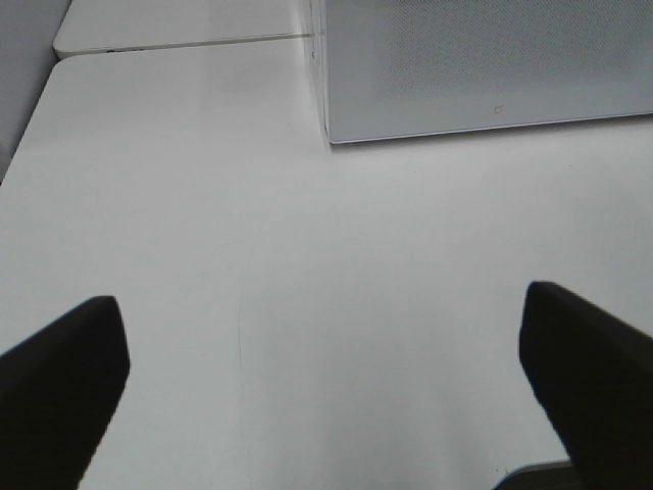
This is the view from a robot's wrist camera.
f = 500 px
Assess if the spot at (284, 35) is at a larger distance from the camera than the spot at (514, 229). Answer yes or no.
Yes
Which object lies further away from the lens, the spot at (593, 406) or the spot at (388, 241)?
The spot at (388, 241)
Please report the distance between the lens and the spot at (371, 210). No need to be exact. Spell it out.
Forty-eight centimetres
